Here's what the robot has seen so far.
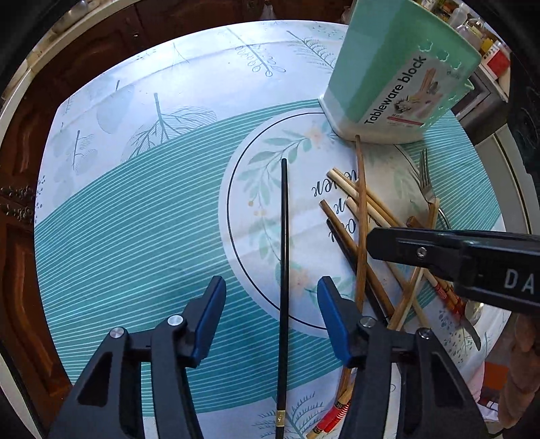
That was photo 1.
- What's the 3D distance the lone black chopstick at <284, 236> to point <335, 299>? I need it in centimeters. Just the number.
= 7.0
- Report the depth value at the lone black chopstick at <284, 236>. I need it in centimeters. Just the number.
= 15.5
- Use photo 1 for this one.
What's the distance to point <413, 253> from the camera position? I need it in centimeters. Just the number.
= 10.4
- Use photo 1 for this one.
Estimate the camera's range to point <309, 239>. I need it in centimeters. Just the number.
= 15.9
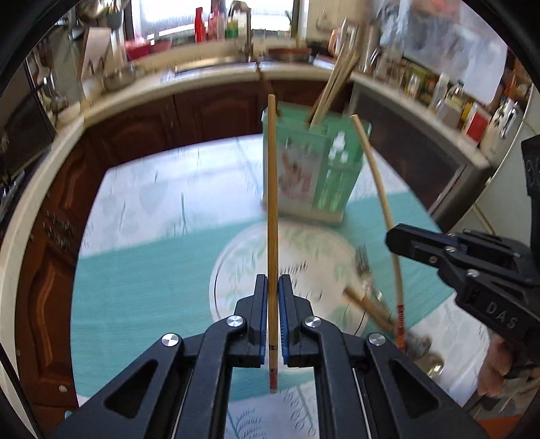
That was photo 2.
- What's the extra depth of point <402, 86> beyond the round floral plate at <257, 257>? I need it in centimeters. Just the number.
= 36.1
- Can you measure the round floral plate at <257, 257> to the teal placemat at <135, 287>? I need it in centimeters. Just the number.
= 16.6
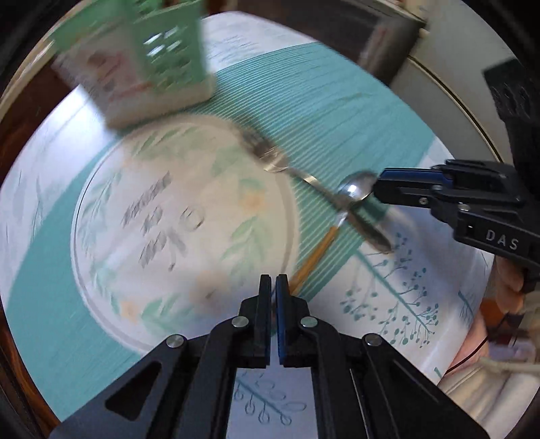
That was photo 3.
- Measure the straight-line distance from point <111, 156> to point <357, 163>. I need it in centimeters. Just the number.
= 21.8
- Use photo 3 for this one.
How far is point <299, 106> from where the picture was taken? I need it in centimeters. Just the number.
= 16.7
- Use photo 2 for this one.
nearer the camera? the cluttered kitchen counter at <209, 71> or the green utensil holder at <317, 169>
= green utensil holder
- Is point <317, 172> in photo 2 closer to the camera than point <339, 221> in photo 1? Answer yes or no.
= no
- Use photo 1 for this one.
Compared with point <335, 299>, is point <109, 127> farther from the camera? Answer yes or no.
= yes
